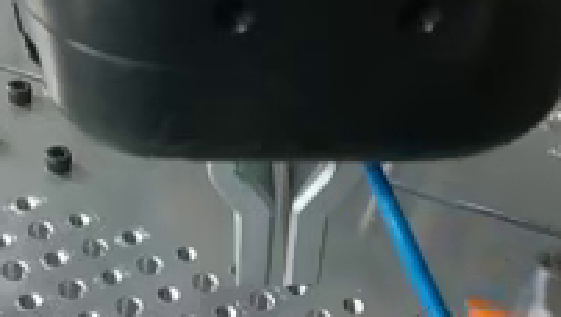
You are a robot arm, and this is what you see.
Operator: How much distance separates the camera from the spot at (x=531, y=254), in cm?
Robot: Looks like 32.5 cm.
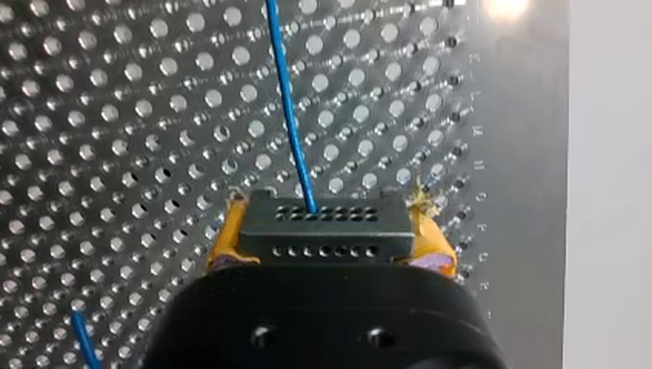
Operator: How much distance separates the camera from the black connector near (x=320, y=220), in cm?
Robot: Looks like 12.0 cm.
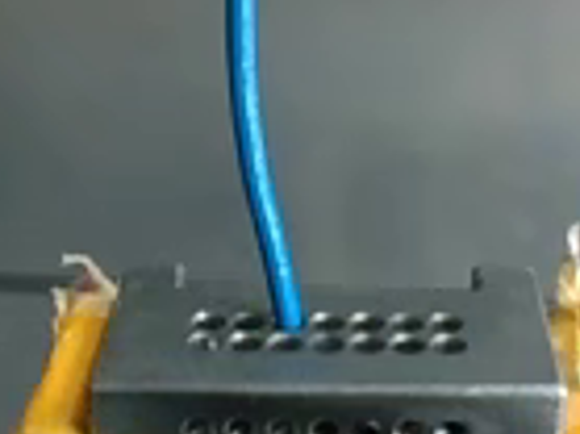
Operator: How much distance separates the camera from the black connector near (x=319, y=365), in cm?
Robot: Looks like 11.1 cm.
